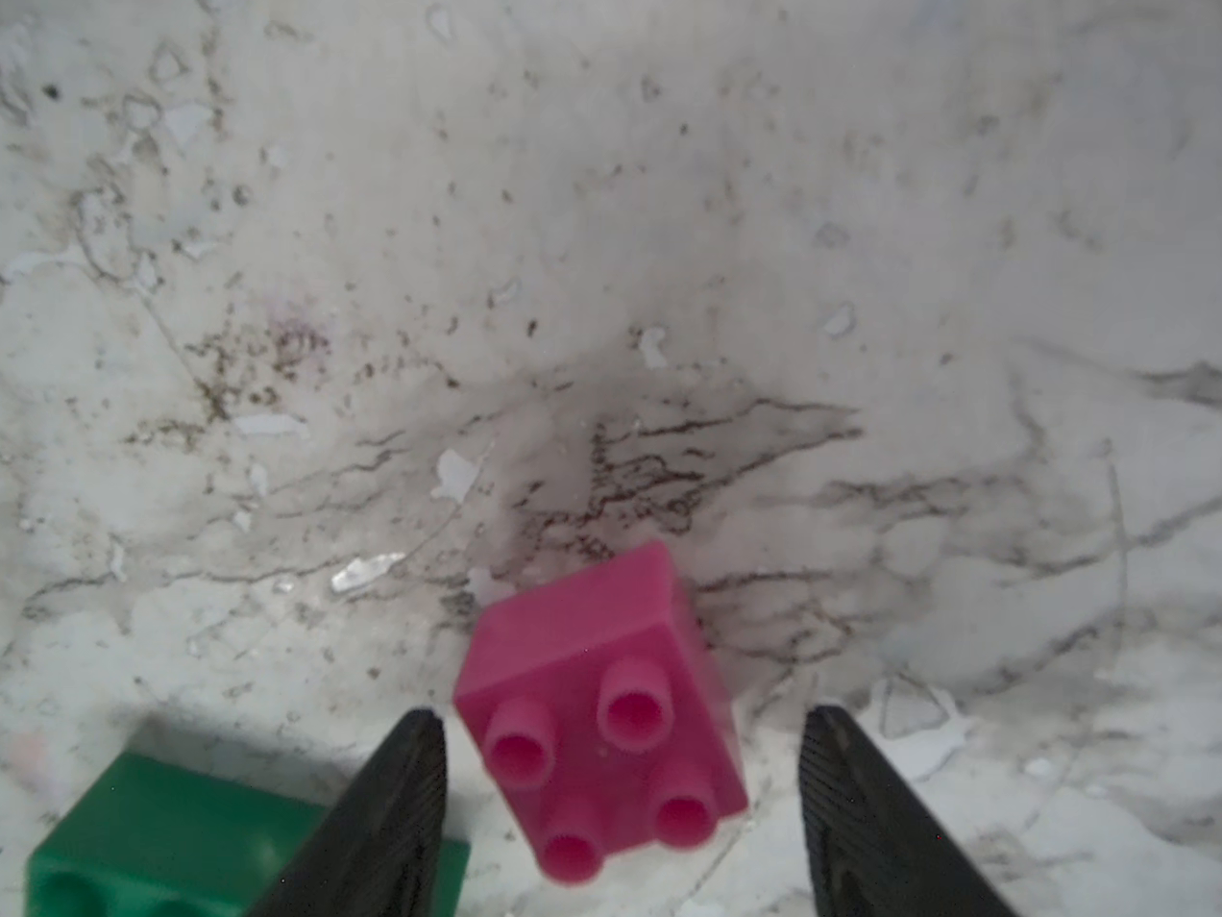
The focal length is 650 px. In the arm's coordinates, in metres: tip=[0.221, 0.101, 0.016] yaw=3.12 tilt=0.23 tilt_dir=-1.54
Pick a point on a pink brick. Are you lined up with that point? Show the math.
Pink brick: at (592, 697)
Where the gripper would land: (609, 752)
Error right in the image ≈ -0.002 m
Error up in the image ≈ 0.016 m
Image right, in the arm's axes = (cos(yaw), sin(yaw)) = (cos(3.12), sin(3.12)) = (-1.000, 0.022)
Image up, in the arm's axes = (-sin(yaw), cos(yaw)) = (-0.022, -1.000)
Move = error right * image right + error up * image up = -0.002 * (-1.000, 0.022) + 0.016 * (-0.022, -1.000) = (0.002, -0.016) m
Target = tip + move = (0.221, 0.101) + (0.002, -0.016) = (0.223, 0.085) m
Distance to move = sqrt(0.002^2 + (-0.016)^2) = 0.016 m
Lined up (within 0.02 m)? 0.016 < 0.02, so yes
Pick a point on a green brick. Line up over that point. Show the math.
Green brick: at (169, 846)
Where the gripper would land: (609, 752)
Error right in the image ≈ -0.070 m
Error up in the image ≈ -0.019 m
Image right, in the arm's axes = (cos(yaw), sin(yaw)) = (cos(3.12), sin(3.12)) = (-1.000, 0.022)
Image up, in the arm's axes = (-sin(yaw), cos(yaw)) = (-0.022, -1.000)
Move = error right * image right + error up * image up = -0.070 * (-1.000, 0.022) + (-0.019) * (-0.022, -1.000) = (0.070, 0.017) m
Target = tip + move = (0.221, 0.101) + (0.070, 0.017) = (0.291, 0.118) m
Distance to move = sqrt(0.070^2 + 0.017^2) = 0.072 m
Lined up before moving (within 0.02 m)? 0.072 >= 0.02, so no
